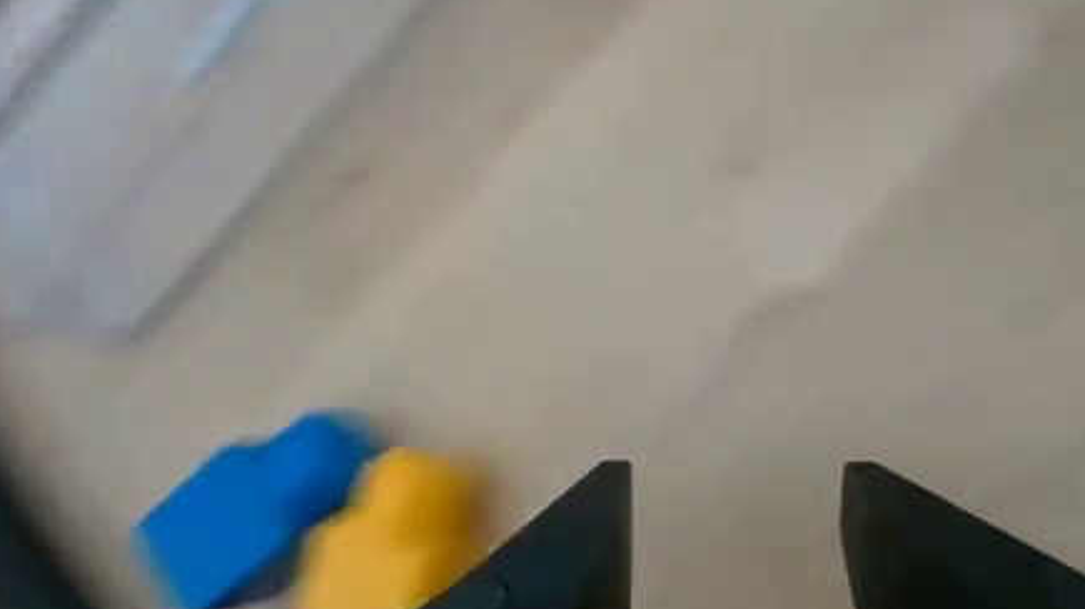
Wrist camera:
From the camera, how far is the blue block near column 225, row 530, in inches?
8.3 in
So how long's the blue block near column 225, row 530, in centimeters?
6.3 cm
